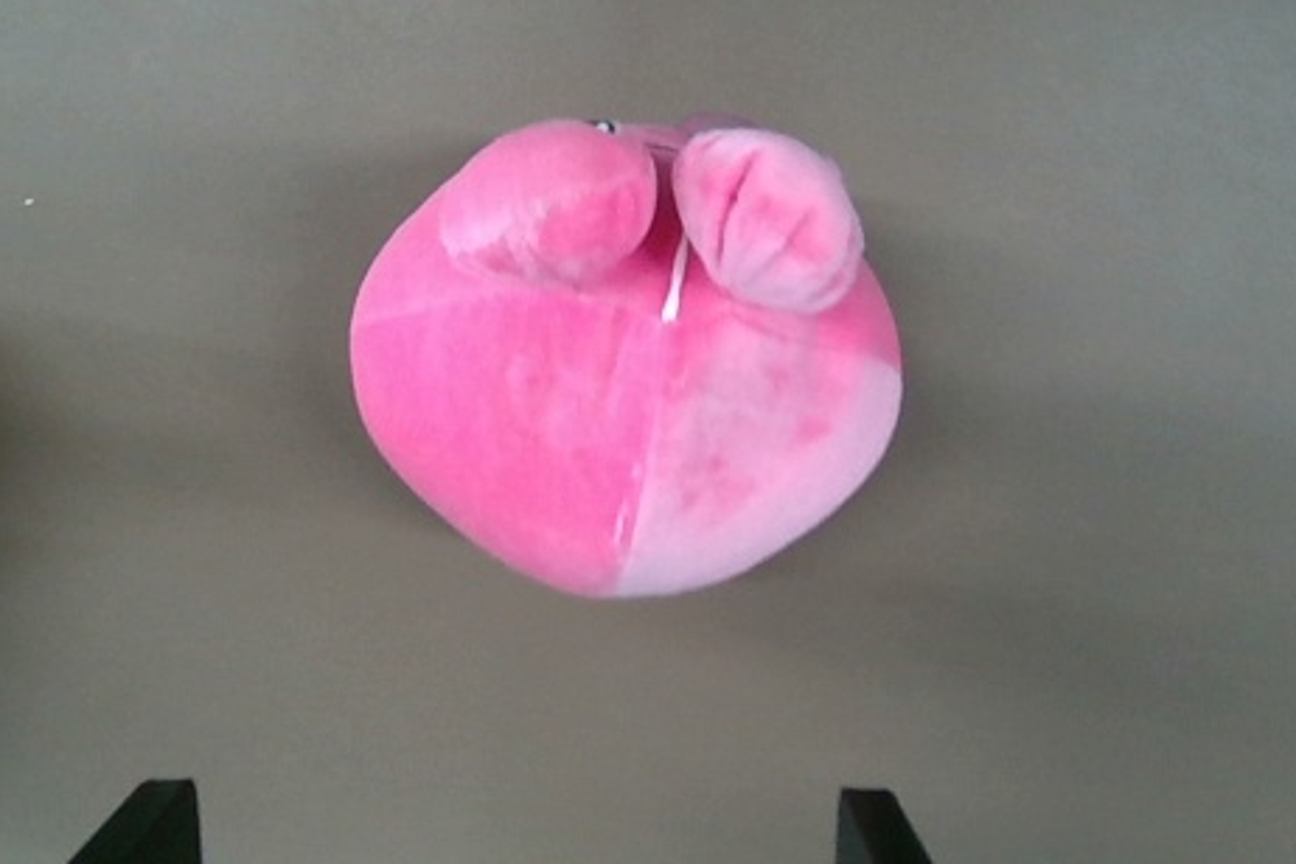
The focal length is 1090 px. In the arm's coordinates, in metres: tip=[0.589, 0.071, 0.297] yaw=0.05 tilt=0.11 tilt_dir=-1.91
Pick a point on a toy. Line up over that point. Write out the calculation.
Toy: at (629, 368)
Spot straight below the gripper: (583, 497)
Error right in the picture ≈ 0.014 m
Error up in the picture ≈ 0.040 m
Picture right, in the arm's axes = (cos(yaw), sin(yaw)) = (cos(0.05), sin(0.05)) = (0.999, 0.050)
Picture up, in the arm's axes = (-sin(yaw), cos(yaw)) = (-0.050, 0.999)
Move = error right × picture right + error up × picture up = 0.014 × (0.999, 0.050) + 0.040 × (-0.050, 0.999) = (0.012, 0.041) m
New position = tip + move = (0.589, 0.071) + (0.012, 0.041) = (0.601, 0.112) m
Distance to move = √(0.012² + 0.041²) = 0.043 m
Lined up already (within 0.02 m)? 0.043 ≥ 0.02, so no
